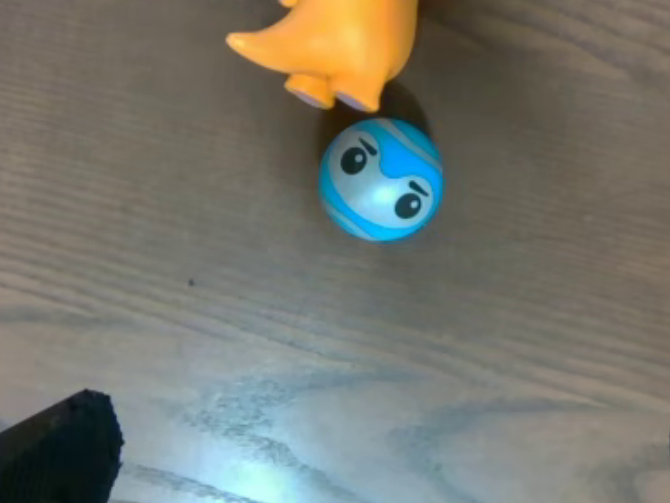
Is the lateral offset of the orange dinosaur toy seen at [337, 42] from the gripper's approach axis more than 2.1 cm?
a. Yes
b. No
a

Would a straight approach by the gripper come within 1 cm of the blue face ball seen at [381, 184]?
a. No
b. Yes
a

